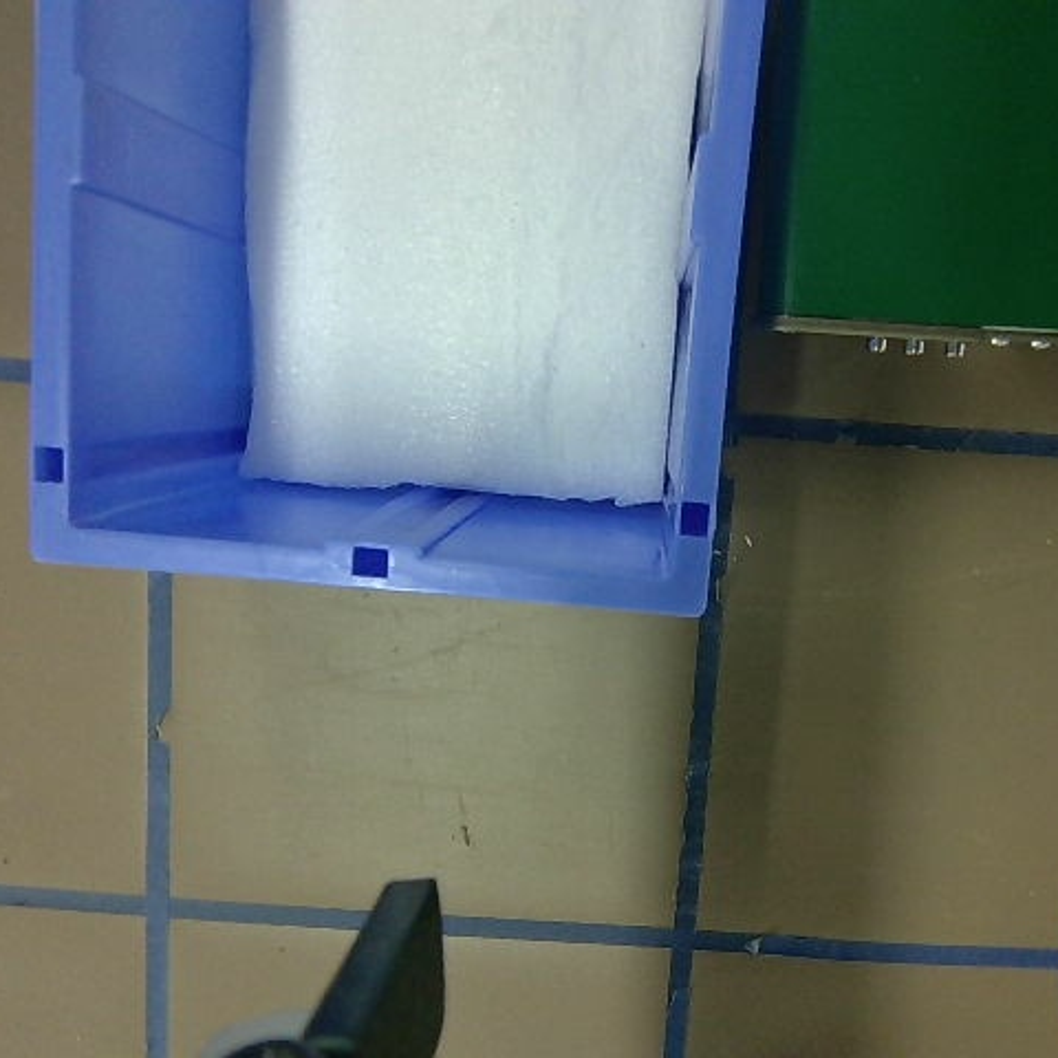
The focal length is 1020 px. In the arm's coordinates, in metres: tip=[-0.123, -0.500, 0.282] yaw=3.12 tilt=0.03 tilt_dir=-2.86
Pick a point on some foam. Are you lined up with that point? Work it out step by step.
Foam: pixel (470, 164)
Going straight down, the gripper lands at: (680, 595)
Offset right in the image ≈ -0.079 m
Offset up in the image ≈ 0.175 m
Image right, in the arm's axes = (cos(yaw), sin(yaw)) = (cos(3.12), sin(3.12)) = (-1.000, 0.022)
Image up, in the arm's axes = (-sin(yaw), cos(yaw)) = (-0.022, -1.000)
Move = offset right * image right + offset up * image up = -0.079 * (-1.000, 0.022) + 0.175 * (-0.022, -1.000) = (0.075, -0.177) m
Target = tip + move = (-0.123, -0.500) + (0.075, -0.177) = (-0.048, -0.677) m
Distance to move = sqrt(0.075^2 + (-0.177)^2) = 0.192 m
Lined up (within 0.02 m)? 0.192 >= 0.02, so no
